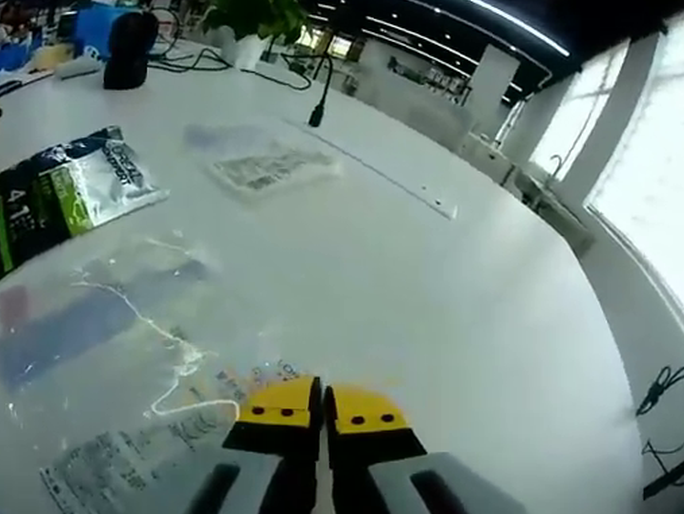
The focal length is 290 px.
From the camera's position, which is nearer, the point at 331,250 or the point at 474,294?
the point at 331,250

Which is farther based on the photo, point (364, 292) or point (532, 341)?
point (532, 341)

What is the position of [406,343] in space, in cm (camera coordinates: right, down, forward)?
(4.1, 5.5, 17.2)

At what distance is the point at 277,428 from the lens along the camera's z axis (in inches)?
2.81

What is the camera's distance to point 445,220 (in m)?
0.340

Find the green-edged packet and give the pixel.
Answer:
(50, 203)

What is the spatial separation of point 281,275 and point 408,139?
0.538 metres

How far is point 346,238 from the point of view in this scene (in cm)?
22.9

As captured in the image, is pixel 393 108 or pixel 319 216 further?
pixel 393 108

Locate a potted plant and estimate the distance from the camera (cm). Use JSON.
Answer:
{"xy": [250, 14], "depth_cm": 54.2}

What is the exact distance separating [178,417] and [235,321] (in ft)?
0.193

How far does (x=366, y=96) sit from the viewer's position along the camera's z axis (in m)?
0.976

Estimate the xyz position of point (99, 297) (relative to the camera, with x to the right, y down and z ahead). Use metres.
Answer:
(-0.124, 0.023, 0.106)

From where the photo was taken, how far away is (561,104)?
8.679ft

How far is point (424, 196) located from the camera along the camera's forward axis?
1.214 feet

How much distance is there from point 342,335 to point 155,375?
0.333ft

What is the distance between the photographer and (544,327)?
25.9cm

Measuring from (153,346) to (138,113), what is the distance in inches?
12.15

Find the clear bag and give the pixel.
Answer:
(118, 331)

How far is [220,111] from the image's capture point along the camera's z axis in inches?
13.29
